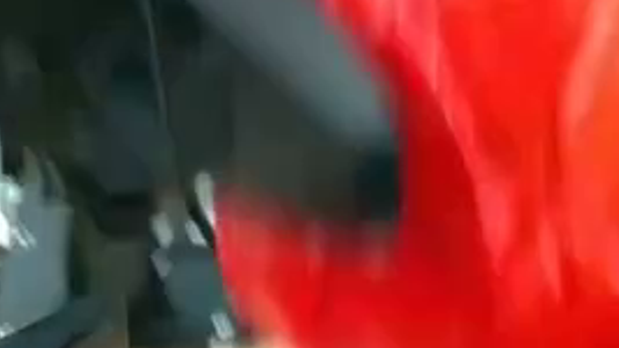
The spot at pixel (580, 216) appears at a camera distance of 77 mm.
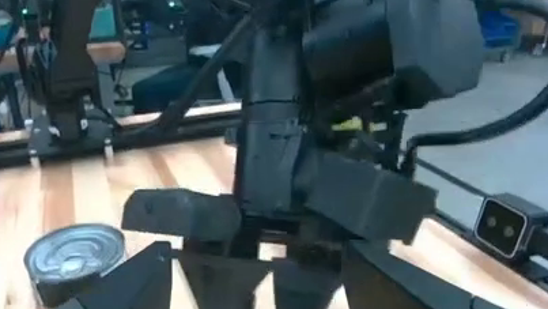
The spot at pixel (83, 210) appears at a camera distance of 493 mm.
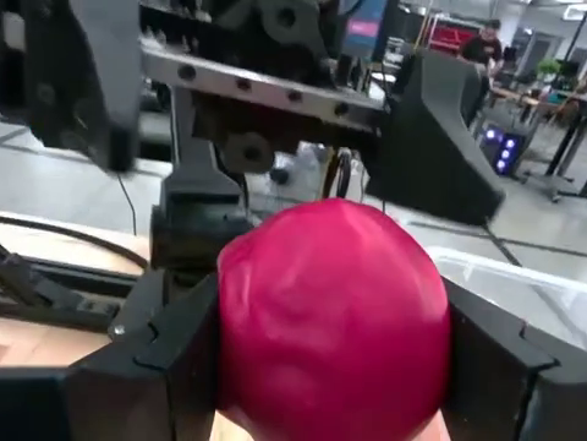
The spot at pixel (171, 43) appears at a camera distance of 138 mm.
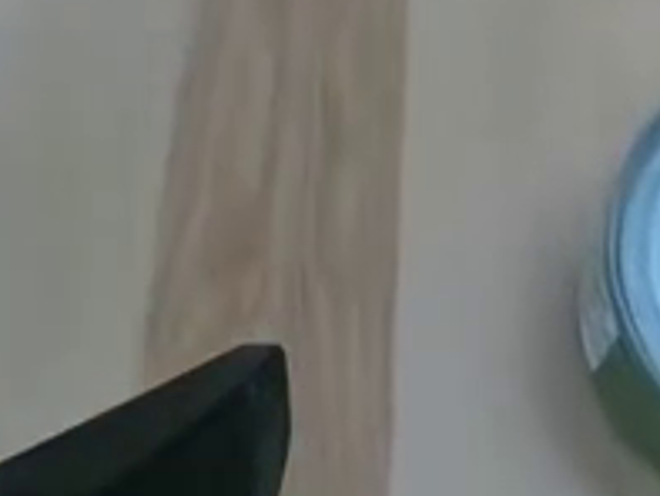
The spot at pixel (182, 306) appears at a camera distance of 219 mm.
